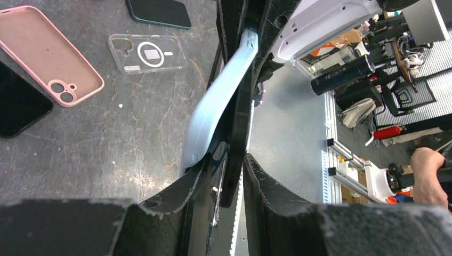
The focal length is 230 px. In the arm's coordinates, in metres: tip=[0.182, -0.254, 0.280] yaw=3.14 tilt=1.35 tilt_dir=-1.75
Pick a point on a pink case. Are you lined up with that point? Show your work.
Pink case: at (35, 44)
Where the gripper would land if lowered straight down: (118, 197)
Offset right in the image ≈ -0.154 m
Offset up in the image ≈ 0.205 m
Image right, in the arm's axes = (cos(yaw), sin(yaw)) = (cos(3.14), sin(3.14)) = (-1.000, 0.002)
Image up, in the arm's axes = (-sin(yaw), cos(yaw)) = (-0.002, -1.000)
Move = offset right * image right + offset up * image up = -0.154 * (-1.000, 0.002) + 0.205 * (-0.002, -1.000) = (0.154, -0.205) m
New position = tip + move = (0.182, -0.254) + (0.154, -0.205) = (0.336, -0.459) m
Distance to move = sqrt(0.154^2 + (-0.205)^2) = 0.256 m
Lined up (within 0.02 m)? 0.256 >= 0.02, so no
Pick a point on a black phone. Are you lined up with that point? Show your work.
Black phone: at (25, 105)
Where the gripper would land if lowered straight down: (118, 197)
Offset right in the image ≈ -0.139 m
Offset up in the image ≈ 0.108 m
Image right, in the arm's axes = (cos(yaw), sin(yaw)) = (cos(3.14), sin(3.14)) = (-1.000, 0.002)
Image up, in the arm's axes = (-sin(yaw), cos(yaw)) = (-0.002, -1.000)
Move = offset right * image right + offset up * image up = -0.139 * (-1.000, 0.002) + 0.108 * (-0.002, -1.000) = (0.139, -0.108) m
New position = tip + move = (0.182, -0.254) + (0.139, -0.108) = (0.321, -0.362) m
Distance to move = sqrt(0.139^2 + (-0.108)^2) = 0.176 m
Lined up (within 0.02 m)? 0.176 >= 0.02, so no
